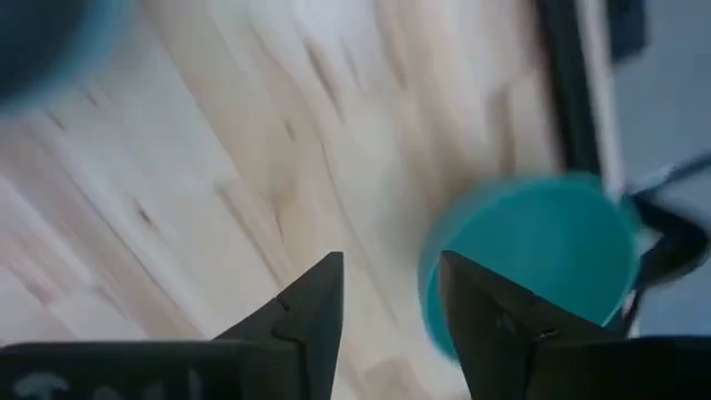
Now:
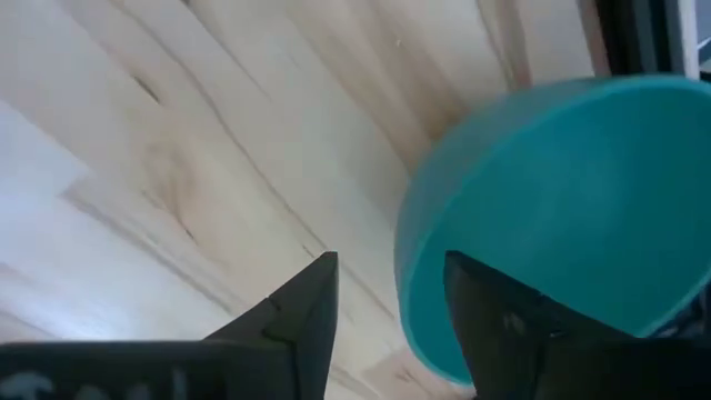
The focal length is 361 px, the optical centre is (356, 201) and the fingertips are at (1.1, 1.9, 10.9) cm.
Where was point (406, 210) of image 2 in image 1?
[426, 246]
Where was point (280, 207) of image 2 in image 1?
[346, 227]
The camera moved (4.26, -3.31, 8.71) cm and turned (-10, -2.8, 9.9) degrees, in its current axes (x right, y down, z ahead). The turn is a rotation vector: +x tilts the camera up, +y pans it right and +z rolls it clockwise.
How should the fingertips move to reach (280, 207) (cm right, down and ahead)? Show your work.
Match in image 1: (346, 227)
Lens distortion: small
Corrected for the turn = (346, 227) rotated by (10, 2.8, -9.9) degrees = (363, 164)
Disparity in x = 363 - 280 = 83 px
Pixels from centre = 363 - 356 = 7 px
Depth = (focal length · move right - pixels from centre · move ahead) / disparity = (361 · 4.26 - 7 · 8.71) / 83 = (1537.86 - 60.97) / 83 = 1476.89 / 83 = 17.8 cm
Right of the camera = (x - centre x) · depth / focal length = (280 - 356) · 17.8 / 361 = -3.7 cm
Down from the camera = (y - centre y) · depth / focal length = (207 - 201) · 17.8 / 361 = 0.3 cm
Offset = (right, down, depth) - fingertips = (-3.7, 0.3, 17.8) - (1.1, 1.9, 10.9) = (-4.8, -1.6, 6.9) cm
Is that point where the fingertips would close? no
